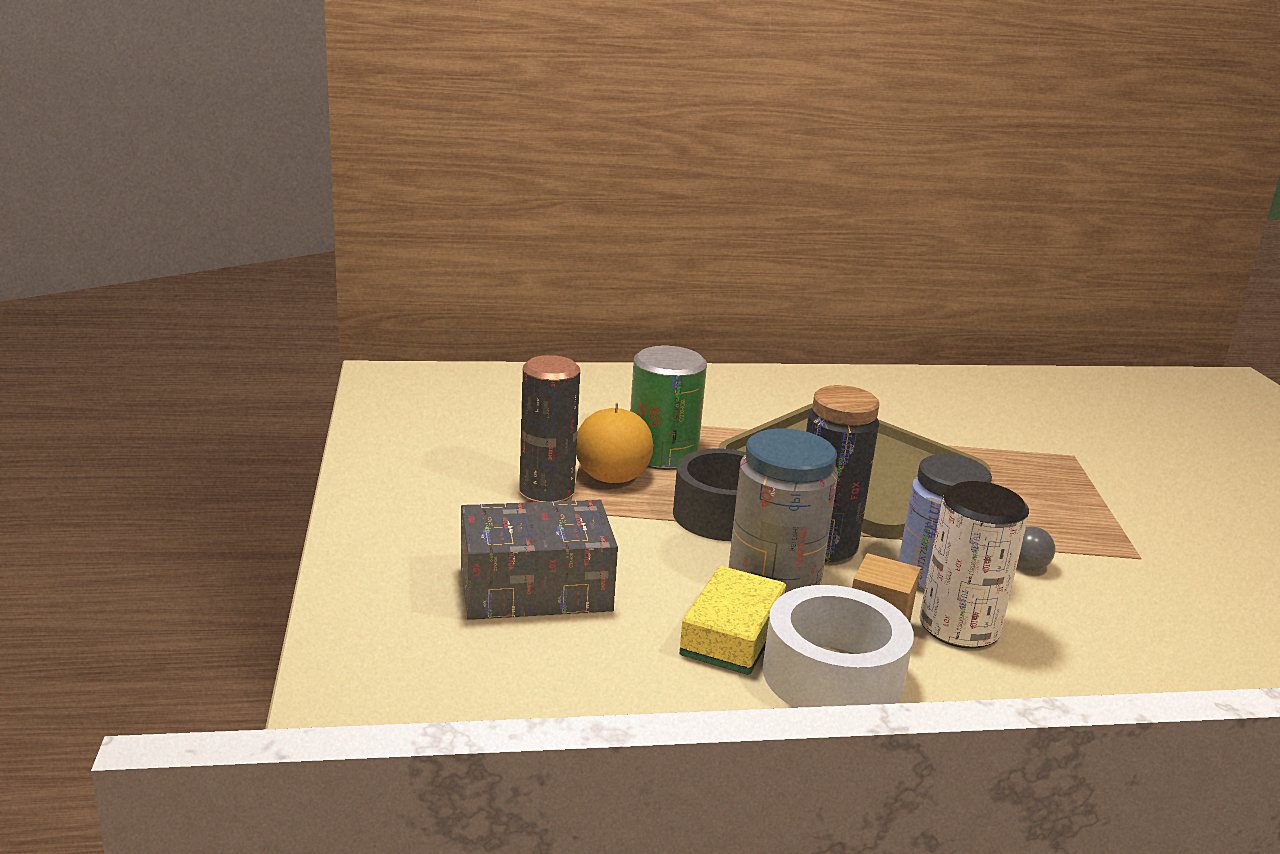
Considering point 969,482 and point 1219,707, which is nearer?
point 1219,707

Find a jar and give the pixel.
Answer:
[784, 507]

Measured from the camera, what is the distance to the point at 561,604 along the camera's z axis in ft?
3.123

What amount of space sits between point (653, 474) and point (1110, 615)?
0.444 metres

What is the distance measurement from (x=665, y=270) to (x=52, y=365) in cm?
252.3

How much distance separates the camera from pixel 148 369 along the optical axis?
132.93 inches

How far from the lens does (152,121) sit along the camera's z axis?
12.798 feet

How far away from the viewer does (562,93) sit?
138.4 cm

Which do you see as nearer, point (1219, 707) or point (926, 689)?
point (1219, 707)

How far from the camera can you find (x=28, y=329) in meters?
3.591

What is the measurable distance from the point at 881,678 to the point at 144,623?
1.828 meters

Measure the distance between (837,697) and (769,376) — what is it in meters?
0.661

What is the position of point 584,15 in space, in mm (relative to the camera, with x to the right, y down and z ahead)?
(-64, -471, 1351)

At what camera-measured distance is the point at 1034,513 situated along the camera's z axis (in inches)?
46.06

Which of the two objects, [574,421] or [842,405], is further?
[574,421]

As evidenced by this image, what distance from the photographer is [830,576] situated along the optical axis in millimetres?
1038

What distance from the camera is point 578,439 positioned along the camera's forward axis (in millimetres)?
1149

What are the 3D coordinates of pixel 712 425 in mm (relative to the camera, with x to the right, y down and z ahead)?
(81, -2, 1313)
